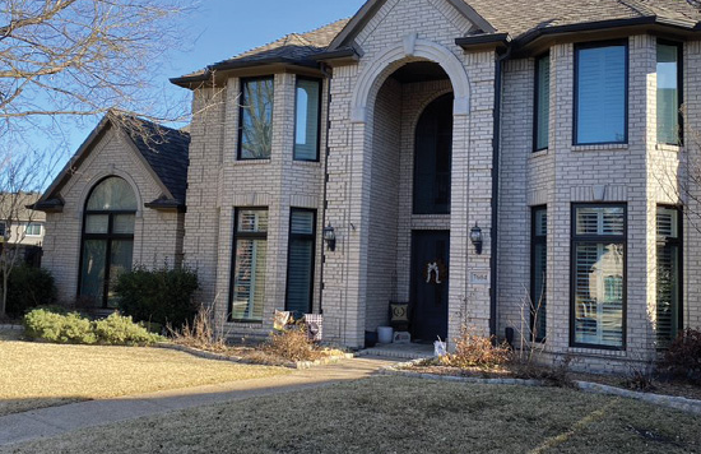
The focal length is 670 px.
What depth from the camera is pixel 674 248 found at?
1105 cm

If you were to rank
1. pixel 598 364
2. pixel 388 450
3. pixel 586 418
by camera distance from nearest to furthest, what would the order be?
pixel 388 450 < pixel 586 418 < pixel 598 364

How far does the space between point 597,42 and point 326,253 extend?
21.1 ft

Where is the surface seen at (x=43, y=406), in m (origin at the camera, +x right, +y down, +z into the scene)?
(-3.59, 2.09, 8.04)

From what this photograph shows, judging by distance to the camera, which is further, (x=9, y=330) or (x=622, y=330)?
(x=9, y=330)

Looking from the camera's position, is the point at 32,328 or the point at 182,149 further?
the point at 182,149

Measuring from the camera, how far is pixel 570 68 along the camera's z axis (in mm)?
11550

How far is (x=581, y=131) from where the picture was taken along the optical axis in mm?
11486

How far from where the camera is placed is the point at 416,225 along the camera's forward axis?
1470 cm

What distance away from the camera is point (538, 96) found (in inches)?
489

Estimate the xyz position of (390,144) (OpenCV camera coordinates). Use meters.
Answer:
(0.89, -1.82, 14.68)

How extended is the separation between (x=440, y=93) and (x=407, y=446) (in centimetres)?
1014

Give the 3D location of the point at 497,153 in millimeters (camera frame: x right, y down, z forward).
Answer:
(2767, -1378, 12392)

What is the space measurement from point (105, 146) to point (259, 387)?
10.3 meters

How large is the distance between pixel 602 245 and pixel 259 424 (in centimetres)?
697

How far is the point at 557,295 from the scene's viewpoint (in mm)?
11276

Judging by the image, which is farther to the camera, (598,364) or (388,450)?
(598,364)

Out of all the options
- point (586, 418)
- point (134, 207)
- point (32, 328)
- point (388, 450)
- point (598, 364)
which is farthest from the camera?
point (134, 207)

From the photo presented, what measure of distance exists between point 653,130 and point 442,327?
5.79 meters

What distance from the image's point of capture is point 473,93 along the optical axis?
12.5 meters

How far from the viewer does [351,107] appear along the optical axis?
44.5 ft

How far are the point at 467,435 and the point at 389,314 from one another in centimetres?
796

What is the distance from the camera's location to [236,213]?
573 inches
